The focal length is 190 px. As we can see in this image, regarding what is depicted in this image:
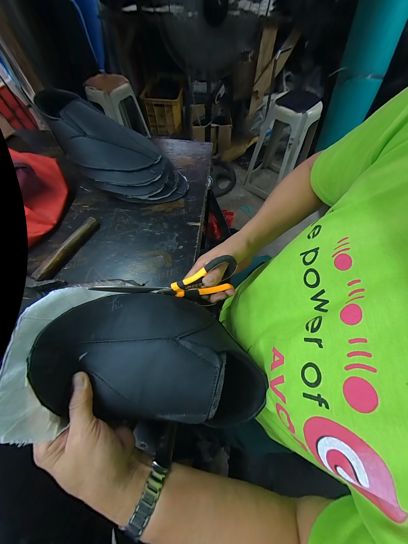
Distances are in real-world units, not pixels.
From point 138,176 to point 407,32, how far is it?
154.1cm

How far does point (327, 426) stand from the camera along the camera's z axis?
0.153 metres

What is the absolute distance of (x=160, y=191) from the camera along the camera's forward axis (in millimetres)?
454

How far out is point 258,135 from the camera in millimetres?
1556

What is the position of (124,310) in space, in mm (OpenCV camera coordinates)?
(-96, 47, 225)

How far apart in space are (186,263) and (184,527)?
33.6 cm

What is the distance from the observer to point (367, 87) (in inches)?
41.07

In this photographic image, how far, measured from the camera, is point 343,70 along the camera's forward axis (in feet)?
3.285

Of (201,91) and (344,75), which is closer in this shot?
(344,75)

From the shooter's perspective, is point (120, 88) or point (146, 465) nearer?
point (146, 465)

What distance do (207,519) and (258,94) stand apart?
78.71 inches

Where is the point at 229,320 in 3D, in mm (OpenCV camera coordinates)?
(48, 93, 356)

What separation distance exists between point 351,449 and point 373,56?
5.567ft

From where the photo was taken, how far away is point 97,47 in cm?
170.9

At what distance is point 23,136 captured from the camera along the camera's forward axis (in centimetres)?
62.5

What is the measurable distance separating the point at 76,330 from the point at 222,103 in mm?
2070

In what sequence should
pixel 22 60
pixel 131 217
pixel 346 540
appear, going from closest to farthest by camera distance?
pixel 346 540 → pixel 131 217 → pixel 22 60

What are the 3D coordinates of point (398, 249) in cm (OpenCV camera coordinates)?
(14.3, -1.7, 13.8)

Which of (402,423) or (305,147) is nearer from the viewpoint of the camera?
(402,423)

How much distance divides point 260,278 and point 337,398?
0.159m

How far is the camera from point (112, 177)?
42.7 cm

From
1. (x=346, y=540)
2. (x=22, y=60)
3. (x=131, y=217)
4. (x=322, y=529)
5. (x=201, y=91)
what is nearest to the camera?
(x=346, y=540)

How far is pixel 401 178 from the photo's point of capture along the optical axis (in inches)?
5.90
